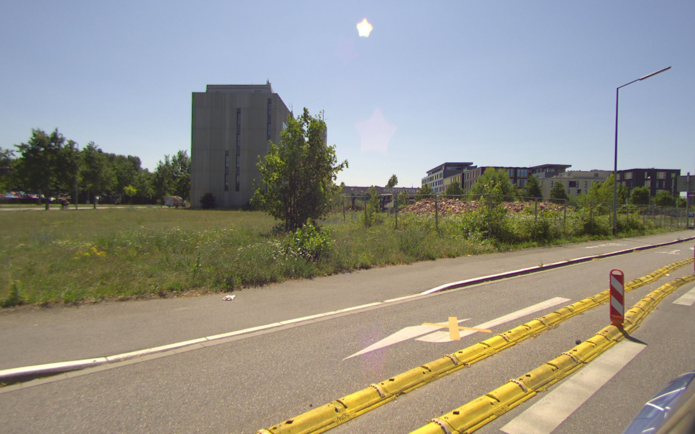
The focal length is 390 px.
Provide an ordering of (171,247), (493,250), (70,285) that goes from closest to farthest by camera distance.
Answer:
(70,285) < (171,247) < (493,250)

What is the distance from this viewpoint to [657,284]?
8.31 m

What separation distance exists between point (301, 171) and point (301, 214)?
86.4 inches

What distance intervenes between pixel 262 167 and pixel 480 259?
32.3ft

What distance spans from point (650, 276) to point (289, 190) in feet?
40.6

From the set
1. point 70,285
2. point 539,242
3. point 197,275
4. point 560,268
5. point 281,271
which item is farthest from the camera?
point 539,242

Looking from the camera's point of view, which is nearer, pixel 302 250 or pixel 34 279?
pixel 34 279

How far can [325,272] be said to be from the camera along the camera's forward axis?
27.6 ft

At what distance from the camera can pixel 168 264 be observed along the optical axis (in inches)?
320

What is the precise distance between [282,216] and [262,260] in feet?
26.8

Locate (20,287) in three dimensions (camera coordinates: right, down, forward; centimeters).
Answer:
(-452, 94, 539)

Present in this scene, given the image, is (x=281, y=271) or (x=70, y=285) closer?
(x=70, y=285)

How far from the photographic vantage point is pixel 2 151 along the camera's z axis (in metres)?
73.4

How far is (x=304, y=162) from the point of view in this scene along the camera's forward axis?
16578 millimetres

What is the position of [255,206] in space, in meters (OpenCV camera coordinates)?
(-3.80, -0.40, 16.17)

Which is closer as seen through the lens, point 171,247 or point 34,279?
point 34,279

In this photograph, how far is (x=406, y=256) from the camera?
10467mm

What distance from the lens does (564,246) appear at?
51.2 ft

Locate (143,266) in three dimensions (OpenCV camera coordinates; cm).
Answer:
(-420, 97, 804)

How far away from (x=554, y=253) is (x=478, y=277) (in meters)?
6.23

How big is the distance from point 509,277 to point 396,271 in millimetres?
2554

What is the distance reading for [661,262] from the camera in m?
12.0

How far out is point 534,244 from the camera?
1544 centimetres
